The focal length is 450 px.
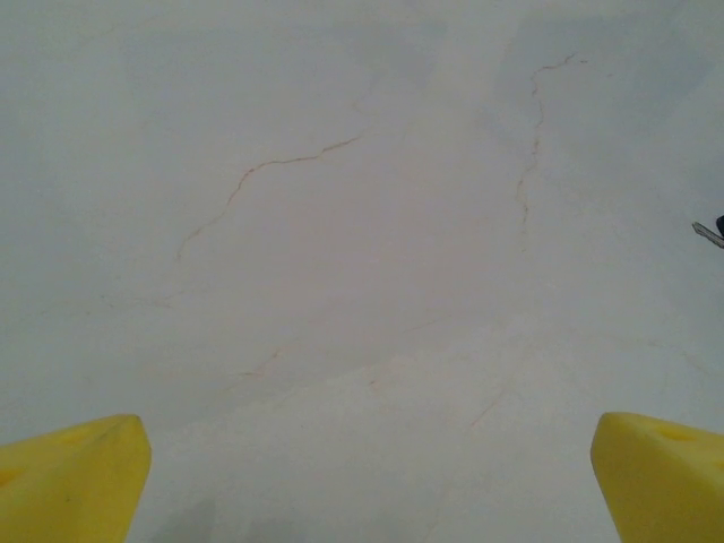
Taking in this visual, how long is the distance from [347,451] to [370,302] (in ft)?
0.220

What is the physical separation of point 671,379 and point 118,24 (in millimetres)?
379

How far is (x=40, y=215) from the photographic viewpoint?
7.88 inches

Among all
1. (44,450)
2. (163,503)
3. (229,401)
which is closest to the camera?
(44,450)

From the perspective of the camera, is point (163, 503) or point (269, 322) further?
point (269, 322)

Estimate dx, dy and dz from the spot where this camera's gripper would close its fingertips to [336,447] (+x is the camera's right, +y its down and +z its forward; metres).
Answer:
(-0.012, 0.034, 0.078)

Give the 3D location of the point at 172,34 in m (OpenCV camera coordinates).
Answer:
(-0.123, -0.153, 0.285)

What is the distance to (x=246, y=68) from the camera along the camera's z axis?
11.05 inches

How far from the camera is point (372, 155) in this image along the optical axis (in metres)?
0.260

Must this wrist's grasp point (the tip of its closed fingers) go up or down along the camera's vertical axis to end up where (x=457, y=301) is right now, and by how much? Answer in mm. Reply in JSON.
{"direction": "up", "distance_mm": 20}

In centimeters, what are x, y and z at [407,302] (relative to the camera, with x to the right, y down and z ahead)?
(2.2, 1.5, 21.2)

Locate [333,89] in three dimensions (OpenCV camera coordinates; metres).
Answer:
(-0.019, -0.116, 0.285)

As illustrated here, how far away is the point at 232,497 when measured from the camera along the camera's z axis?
156mm

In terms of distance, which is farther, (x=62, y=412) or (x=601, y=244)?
(x=601, y=244)

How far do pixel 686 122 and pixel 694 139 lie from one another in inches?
0.77

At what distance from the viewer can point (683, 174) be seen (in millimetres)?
308

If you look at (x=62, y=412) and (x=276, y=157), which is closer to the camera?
(x=62, y=412)

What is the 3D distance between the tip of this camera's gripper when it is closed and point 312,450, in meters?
0.086

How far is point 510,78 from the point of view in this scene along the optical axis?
0.332 metres

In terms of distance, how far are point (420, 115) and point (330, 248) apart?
12.4 cm

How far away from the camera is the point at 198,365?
17.8cm

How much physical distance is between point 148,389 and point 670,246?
11.51 inches

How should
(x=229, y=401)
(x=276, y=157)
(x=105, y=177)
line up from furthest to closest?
(x=276, y=157)
(x=105, y=177)
(x=229, y=401)

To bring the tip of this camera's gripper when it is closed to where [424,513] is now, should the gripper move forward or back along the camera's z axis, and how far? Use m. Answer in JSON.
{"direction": "forward", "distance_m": 0.072}

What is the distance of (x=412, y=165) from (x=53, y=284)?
0.621ft

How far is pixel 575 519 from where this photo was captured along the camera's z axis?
17.4 cm

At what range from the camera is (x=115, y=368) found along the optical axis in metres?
0.172
